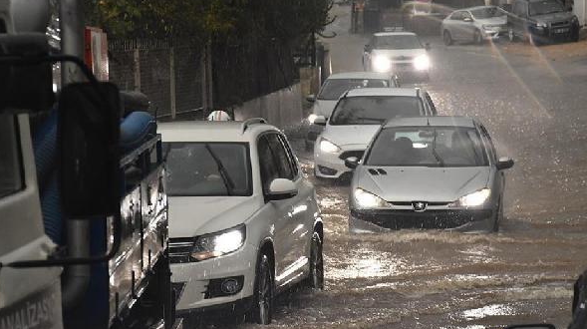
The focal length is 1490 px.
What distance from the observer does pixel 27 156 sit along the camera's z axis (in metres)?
4.44

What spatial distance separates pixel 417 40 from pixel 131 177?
40601 millimetres

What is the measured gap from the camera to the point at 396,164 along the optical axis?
17.0 meters

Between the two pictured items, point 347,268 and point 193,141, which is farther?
point 347,268

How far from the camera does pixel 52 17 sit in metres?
7.50

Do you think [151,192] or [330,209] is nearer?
[151,192]

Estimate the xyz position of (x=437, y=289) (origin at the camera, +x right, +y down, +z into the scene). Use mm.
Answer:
(1330, 1159, 13826)

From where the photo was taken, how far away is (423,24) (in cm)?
6987

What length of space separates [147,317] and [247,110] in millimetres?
22649

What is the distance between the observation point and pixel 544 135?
3171 cm

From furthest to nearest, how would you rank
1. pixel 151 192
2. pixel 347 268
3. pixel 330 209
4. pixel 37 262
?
pixel 330 209, pixel 347 268, pixel 151 192, pixel 37 262

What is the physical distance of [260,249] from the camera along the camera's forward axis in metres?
11.3

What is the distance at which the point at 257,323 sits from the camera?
11410 millimetres

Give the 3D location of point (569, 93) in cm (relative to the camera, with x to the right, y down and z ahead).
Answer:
(759, -196, 4105)

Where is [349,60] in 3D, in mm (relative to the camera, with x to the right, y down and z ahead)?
(2086, -3893, 55774)

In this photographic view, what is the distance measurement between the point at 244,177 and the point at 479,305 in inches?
99.2

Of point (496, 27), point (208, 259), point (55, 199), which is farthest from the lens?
point (496, 27)

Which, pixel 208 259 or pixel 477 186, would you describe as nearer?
pixel 208 259

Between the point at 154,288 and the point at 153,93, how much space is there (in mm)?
15060

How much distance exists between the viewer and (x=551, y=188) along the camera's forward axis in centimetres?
2285

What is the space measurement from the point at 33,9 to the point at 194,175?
274 inches

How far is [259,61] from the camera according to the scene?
3278 cm

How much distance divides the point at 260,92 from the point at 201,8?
29.9ft
